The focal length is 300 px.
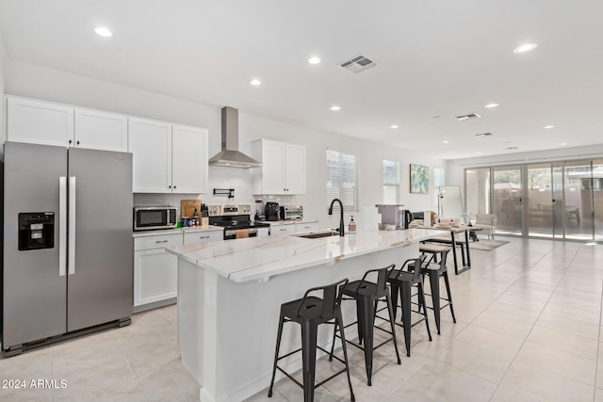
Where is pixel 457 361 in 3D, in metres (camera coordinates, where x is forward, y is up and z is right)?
(2.40, -1.29, 1.25)

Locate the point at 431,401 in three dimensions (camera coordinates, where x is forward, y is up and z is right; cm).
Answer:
(194, -130, 84)

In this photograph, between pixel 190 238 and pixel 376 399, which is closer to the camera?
pixel 376 399

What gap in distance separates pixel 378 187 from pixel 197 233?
17.3 feet

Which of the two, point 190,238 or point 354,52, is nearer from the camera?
point 354,52

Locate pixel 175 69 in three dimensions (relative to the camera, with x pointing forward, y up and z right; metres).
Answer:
(3.32, 1.46, -1.39)

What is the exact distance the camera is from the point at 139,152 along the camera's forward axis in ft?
12.1

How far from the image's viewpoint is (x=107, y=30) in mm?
2559

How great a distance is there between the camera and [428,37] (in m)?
2.65

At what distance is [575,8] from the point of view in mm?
2244

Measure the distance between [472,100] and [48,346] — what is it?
18.9ft

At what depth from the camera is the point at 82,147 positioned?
3.29 meters

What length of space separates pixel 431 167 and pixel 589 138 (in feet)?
12.9

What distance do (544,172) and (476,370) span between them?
946 centimetres

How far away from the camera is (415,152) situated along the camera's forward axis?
368 inches

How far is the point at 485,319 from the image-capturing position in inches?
127

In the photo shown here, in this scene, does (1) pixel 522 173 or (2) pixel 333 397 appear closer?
(2) pixel 333 397

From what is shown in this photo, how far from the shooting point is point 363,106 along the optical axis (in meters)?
4.66

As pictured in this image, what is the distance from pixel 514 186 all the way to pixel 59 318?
38.1 ft

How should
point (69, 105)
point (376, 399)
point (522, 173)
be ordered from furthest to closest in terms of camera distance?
point (522, 173) > point (69, 105) > point (376, 399)

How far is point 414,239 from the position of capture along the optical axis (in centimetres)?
283

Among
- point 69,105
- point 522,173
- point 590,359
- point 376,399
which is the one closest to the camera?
point 376,399

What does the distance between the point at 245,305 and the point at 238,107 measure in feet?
11.5
